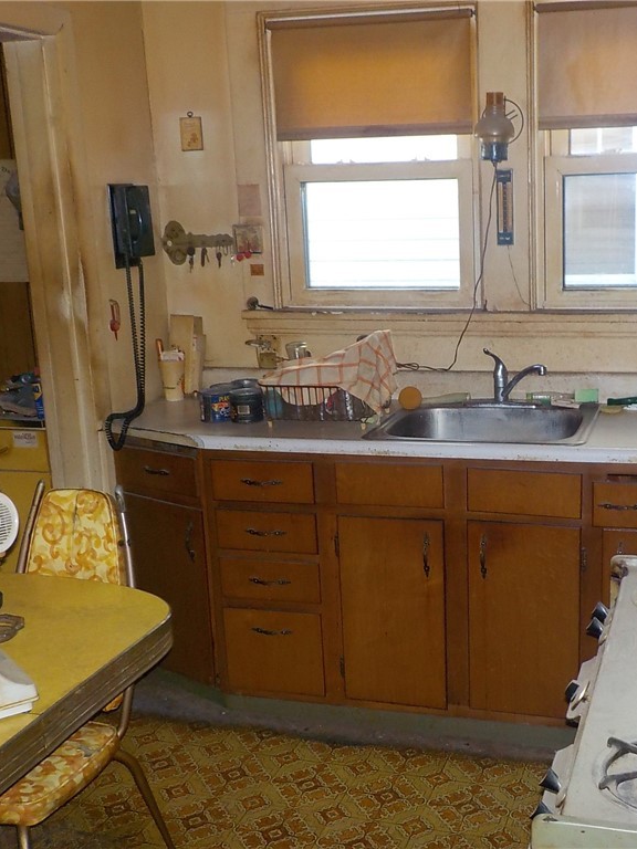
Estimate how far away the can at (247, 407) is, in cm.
315.1
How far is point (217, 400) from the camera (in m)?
3.141
